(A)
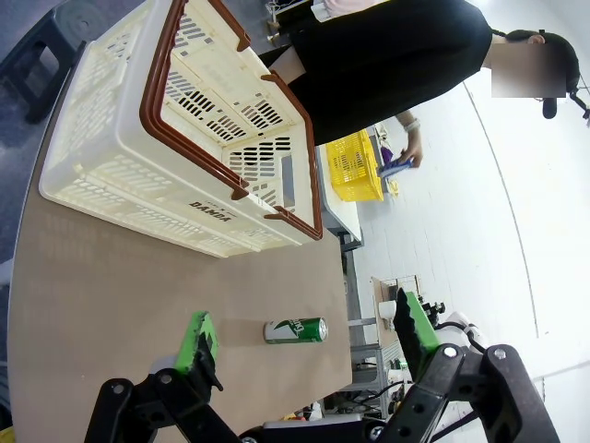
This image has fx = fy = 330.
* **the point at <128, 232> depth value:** 43.2 cm
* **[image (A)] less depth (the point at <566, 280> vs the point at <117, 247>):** the point at <117, 247>
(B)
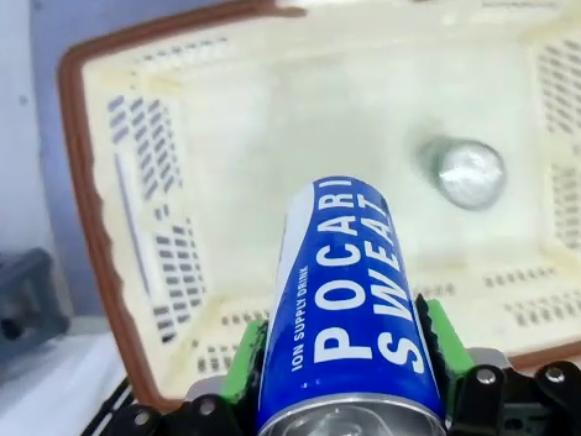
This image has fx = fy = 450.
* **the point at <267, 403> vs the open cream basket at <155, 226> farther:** the open cream basket at <155, 226>
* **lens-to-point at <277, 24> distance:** 27.1 cm
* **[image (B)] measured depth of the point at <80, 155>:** 27.4 cm
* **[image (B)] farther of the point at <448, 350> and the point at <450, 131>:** the point at <450, 131>
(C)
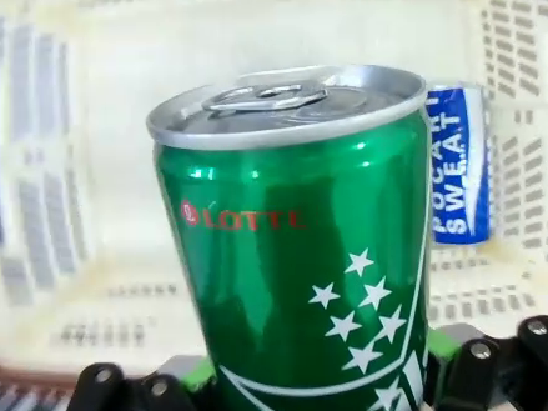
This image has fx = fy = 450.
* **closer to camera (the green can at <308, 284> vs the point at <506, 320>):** the green can at <308, 284>
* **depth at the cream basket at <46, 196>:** 34.6 cm
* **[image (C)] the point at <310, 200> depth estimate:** 8.0 cm
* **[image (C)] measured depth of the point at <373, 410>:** 9.9 cm
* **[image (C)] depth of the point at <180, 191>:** 9.0 cm
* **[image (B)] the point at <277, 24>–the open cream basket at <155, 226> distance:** 18.9 cm
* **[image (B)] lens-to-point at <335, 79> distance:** 43.0 cm
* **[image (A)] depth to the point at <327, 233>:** 124.0 cm
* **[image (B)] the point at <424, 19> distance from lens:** 30.4 cm
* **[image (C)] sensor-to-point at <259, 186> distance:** 8.0 cm
